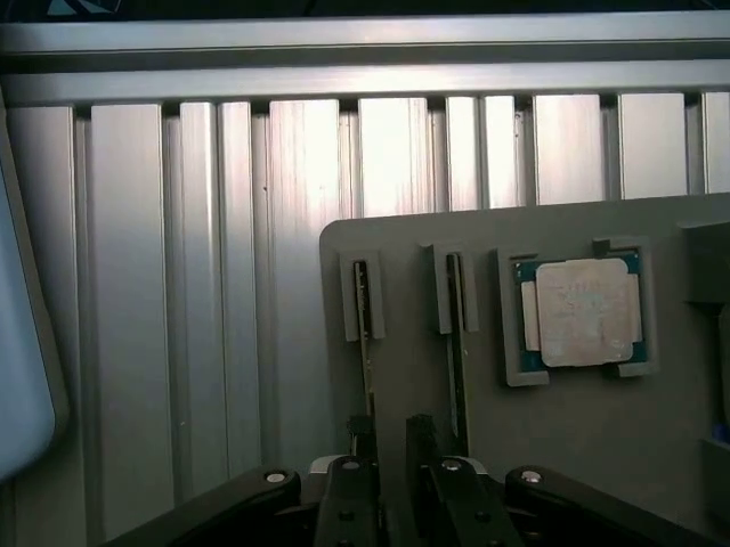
The span of the square silver processor at x=582, y=310 from edge to edge is 4.8 centimeters.
